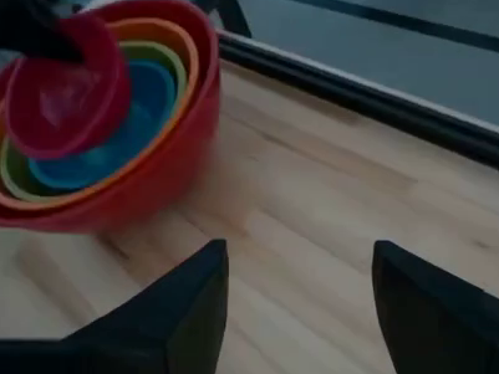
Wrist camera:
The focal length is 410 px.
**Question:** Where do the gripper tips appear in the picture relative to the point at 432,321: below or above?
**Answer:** above

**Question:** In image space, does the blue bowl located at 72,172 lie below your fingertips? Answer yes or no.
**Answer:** no

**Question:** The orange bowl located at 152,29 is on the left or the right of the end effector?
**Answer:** left

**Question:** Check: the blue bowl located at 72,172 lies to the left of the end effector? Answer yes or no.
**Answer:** yes

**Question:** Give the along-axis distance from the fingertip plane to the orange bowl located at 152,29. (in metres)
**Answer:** approx. 0.318 m

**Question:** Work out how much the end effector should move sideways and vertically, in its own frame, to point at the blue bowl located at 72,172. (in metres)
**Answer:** left 0.166 m; down 0.051 m

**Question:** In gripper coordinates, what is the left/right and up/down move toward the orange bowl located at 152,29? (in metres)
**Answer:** left 0.116 m; up 0.060 m

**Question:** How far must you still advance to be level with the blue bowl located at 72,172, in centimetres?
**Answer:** approx. 21.7 cm

